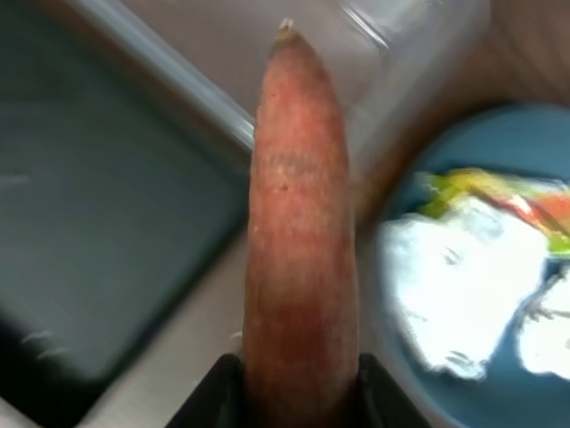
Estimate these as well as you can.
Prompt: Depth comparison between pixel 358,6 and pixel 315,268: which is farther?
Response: I'd go with pixel 358,6.

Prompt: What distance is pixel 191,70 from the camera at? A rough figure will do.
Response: 30 cm.

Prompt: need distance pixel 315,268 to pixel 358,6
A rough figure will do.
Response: Roughly 28 cm in a straight line.

